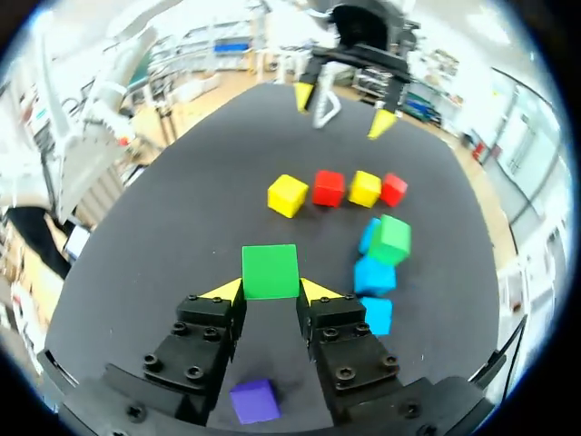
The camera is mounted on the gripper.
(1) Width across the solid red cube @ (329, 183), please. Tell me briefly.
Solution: About 34 millimetres, judging by the image.
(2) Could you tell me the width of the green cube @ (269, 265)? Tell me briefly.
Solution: Roughly 28 millimetres.
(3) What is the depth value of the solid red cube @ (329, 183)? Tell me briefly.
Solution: Somewhere near 211 millimetres.
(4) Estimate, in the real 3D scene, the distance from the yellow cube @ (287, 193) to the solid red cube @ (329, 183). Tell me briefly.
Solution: Straight line: 53 millimetres.
